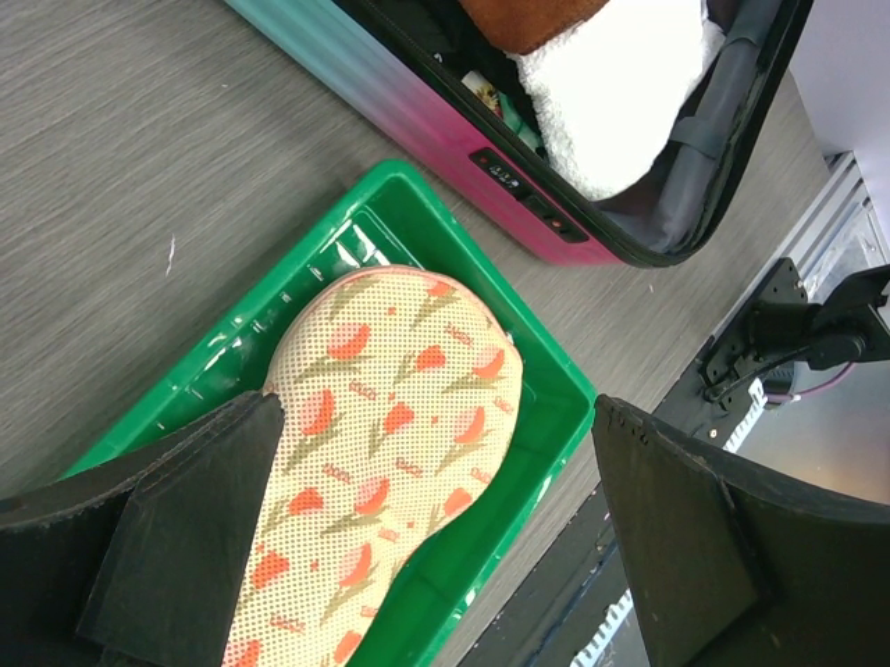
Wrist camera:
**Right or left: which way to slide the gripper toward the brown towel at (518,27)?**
Right.

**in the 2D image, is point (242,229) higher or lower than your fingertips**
Higher.

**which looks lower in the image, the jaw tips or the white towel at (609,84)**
The jaw tips.

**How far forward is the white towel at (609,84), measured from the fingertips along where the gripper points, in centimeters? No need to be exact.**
29 cm.

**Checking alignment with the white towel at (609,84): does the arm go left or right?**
Right.

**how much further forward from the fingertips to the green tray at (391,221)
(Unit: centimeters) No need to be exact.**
22 cm.

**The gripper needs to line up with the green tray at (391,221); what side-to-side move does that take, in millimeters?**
Left: 33 mm.

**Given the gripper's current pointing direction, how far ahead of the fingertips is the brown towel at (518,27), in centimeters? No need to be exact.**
27 cm.

